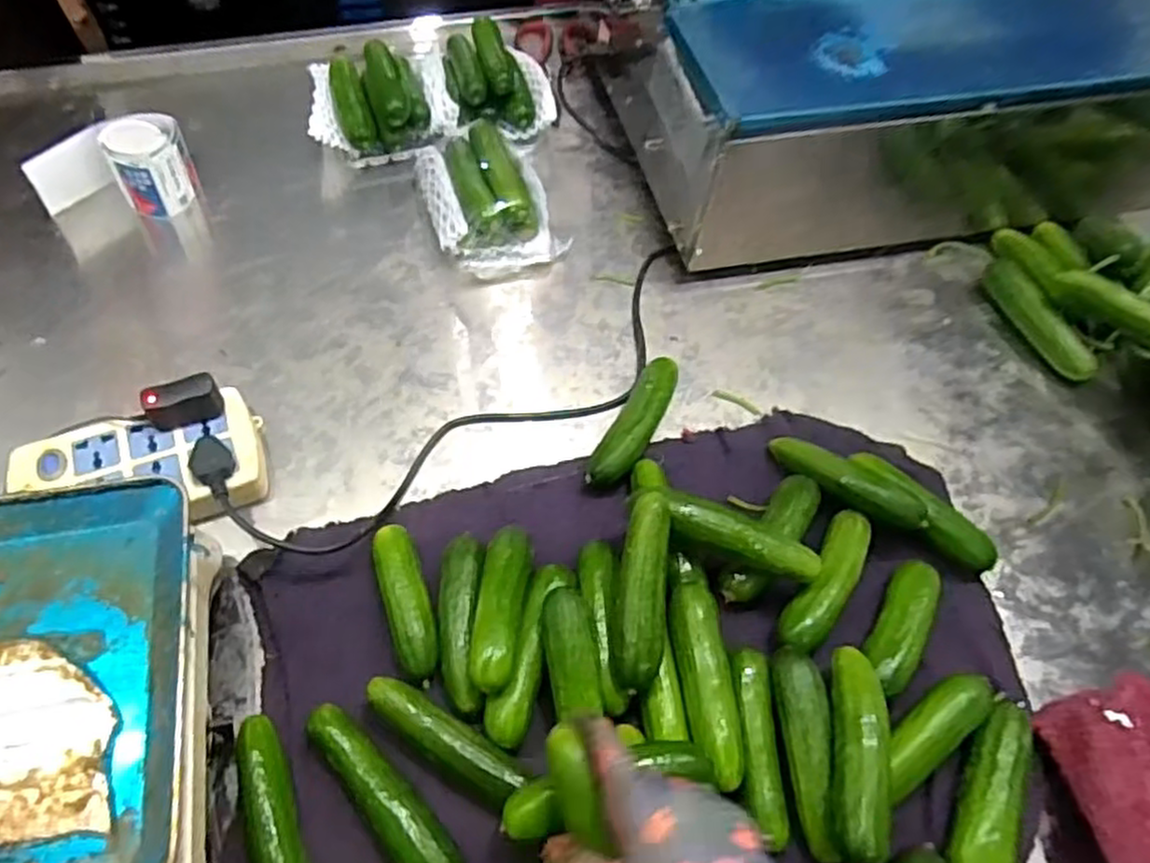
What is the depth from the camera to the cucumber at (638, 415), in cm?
60.0
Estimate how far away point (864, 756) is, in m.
0.431
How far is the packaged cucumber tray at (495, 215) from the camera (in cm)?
72.3
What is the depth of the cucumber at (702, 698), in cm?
46.9
